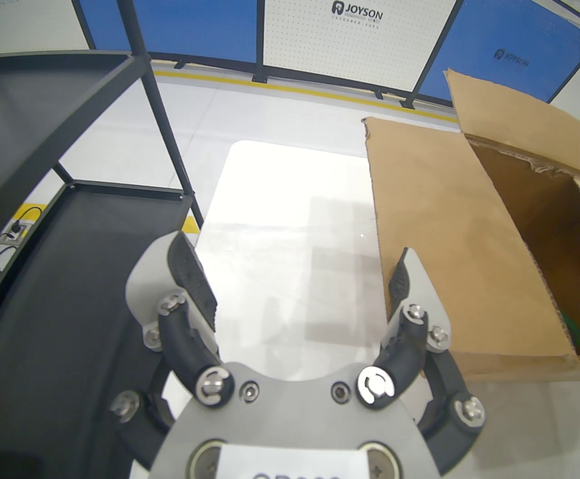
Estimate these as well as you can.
As far as I can tell, the point at (506, 63) is 1.7 m from the camera.
The estimated depth of the point at (280, 79) from the camera is 2.0 m.
Seen from the camera, the point at (230, 164) lies at a depth of 0.4 m.
Weighing the point at (284, 29) against the point at (144, 75) for camera distance, the nearer is the point at (144, 75).
Depth-wise, of the point at (389, 95) and the point at (443, 41), the nearer is the point at (443, 41).
